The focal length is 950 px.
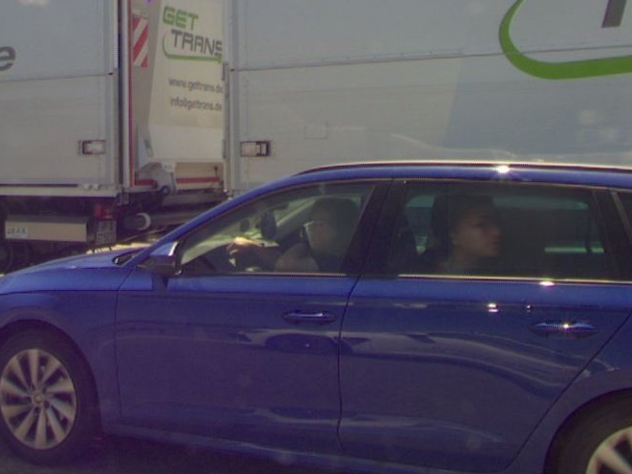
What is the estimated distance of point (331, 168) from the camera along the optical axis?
14.1 feet

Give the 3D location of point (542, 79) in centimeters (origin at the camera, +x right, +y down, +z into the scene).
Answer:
(147, -102, 669)

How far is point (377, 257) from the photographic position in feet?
13.4

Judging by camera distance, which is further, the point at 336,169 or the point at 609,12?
the point at 609,12

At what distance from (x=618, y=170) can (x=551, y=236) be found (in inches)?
44.1

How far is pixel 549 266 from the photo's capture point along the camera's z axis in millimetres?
3784

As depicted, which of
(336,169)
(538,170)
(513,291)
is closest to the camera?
(513,291)

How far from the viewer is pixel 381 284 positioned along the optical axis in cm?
399

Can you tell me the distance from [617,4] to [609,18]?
0.10m

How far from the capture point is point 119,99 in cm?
776

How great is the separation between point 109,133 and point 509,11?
10.9ft

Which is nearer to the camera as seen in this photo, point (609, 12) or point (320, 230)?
point (320, 230)

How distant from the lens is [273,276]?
415 centimetres

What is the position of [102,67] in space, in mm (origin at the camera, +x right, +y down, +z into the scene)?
(-1816, -1388, 7862)

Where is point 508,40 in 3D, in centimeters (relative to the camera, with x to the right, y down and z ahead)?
(126, -129, 674)

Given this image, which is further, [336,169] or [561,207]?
[336,169]

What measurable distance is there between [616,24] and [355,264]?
134 inches

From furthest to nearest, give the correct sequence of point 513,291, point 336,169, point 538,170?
point 336,169 → point 538,170 → point 513,291

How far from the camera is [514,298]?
383 centimetres

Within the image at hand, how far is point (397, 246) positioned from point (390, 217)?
12 centimetres

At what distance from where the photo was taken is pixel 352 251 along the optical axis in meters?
4.42

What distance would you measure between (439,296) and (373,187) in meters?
0.58

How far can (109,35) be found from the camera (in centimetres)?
791
